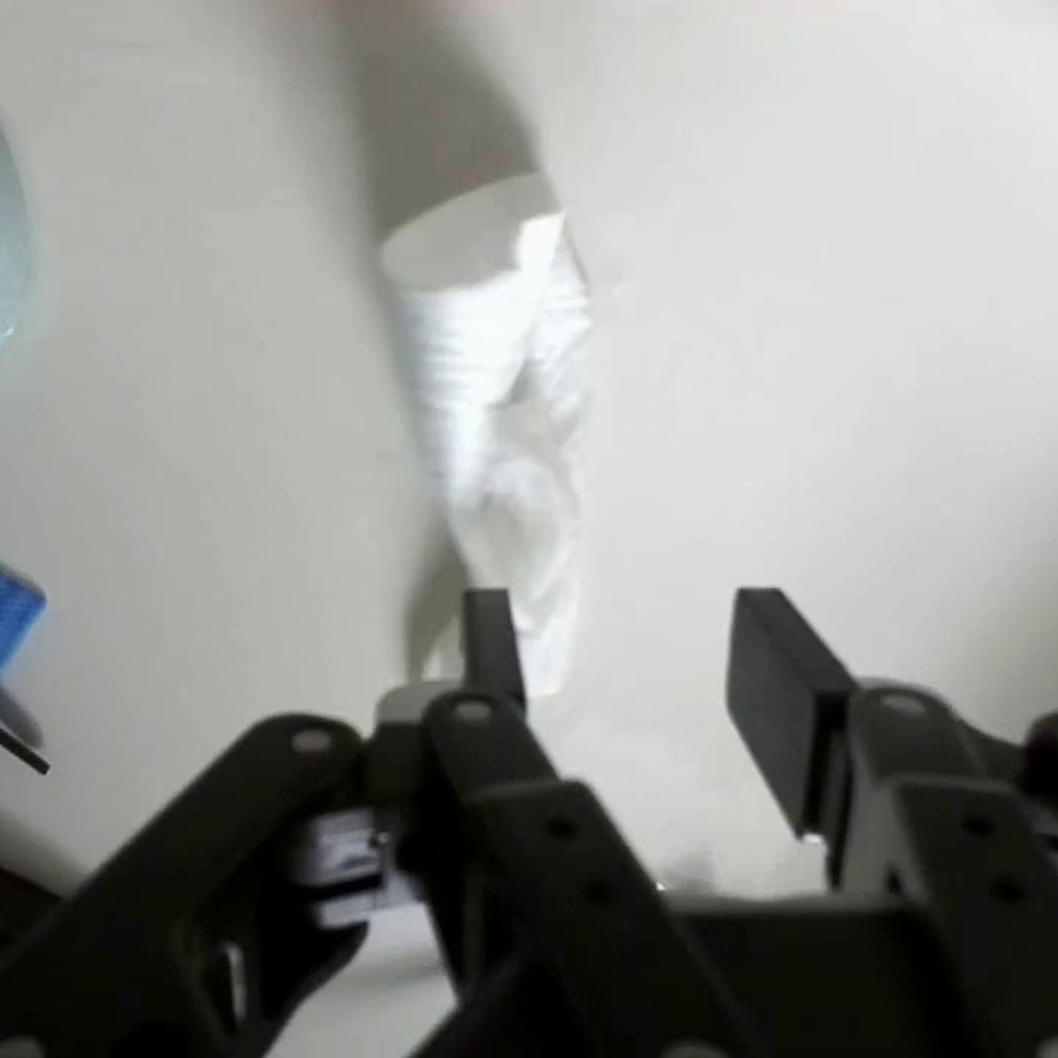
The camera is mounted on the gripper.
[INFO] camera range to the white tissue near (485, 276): 8.6 inches
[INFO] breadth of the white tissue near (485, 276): 1.5 inches
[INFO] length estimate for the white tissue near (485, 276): 4.6 inches
